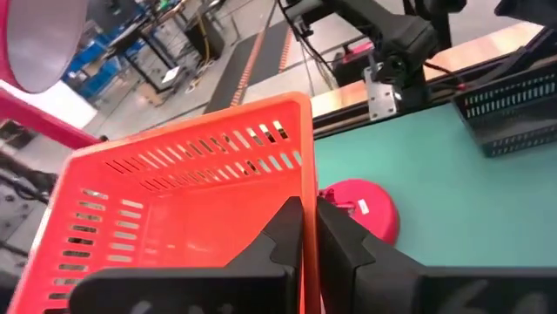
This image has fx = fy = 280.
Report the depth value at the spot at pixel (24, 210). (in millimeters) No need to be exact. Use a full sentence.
The distance from the camera to the spot at pixel (24, 210) comes out to 2894 millimetres.

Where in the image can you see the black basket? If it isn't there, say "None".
(513, 113)

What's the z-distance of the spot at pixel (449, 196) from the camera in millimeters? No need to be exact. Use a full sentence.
The z-distance from the camera to the spot at pixel (449, 196) is 381 millimetres.

